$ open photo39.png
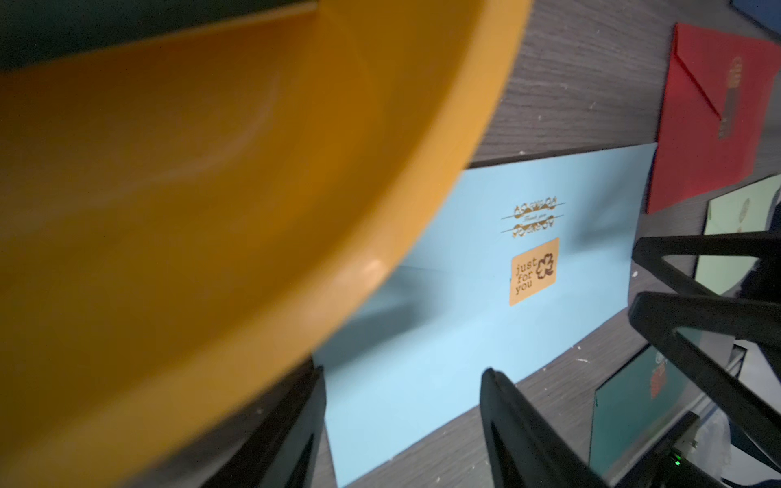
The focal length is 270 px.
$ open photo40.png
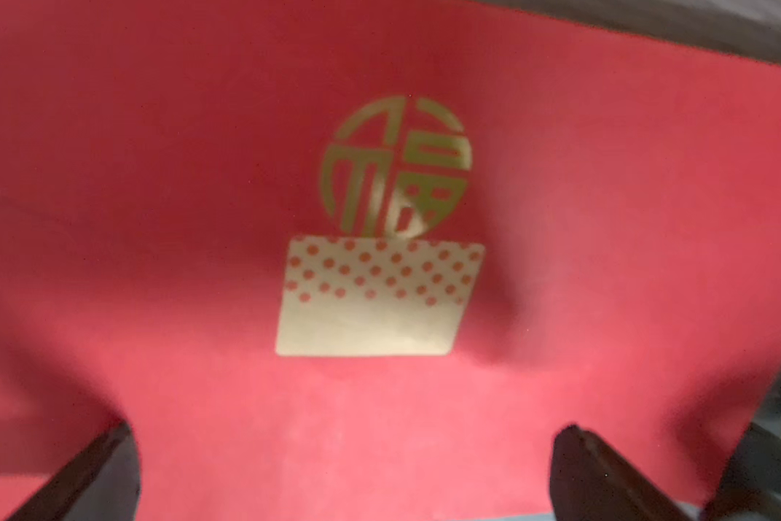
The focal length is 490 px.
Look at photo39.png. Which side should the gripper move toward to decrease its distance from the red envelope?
right

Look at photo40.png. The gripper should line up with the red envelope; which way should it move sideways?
left

